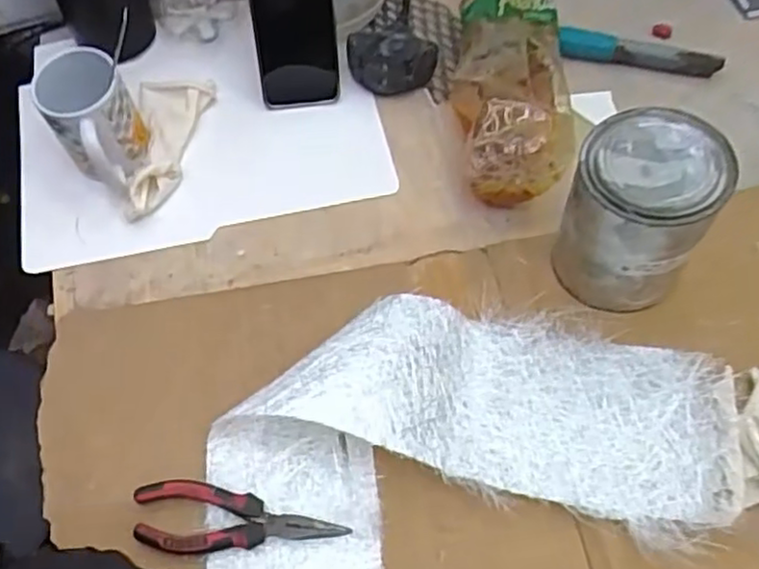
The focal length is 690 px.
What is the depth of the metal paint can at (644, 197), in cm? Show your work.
Opposite edges: (698, 116), (578, 301)
Physical size ≈ 17.5 cm
Size in the image = √((698 - 578)² + (301 - 116)²) = 221 px
Distance = focal length · physical size / size in the image = 690 · 17.5 / 221 = 54.6 cm
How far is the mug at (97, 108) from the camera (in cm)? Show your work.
Opposite edges: (52, 56), (133, 178)
Physical size ≈ 13.8 cm
Size in the image = √((133 - 52)² + (178 - 56)²) = 146 px
Distance = focal length · physical size / size in the image = 690 · 13.8 / 146 = 65.2 cm
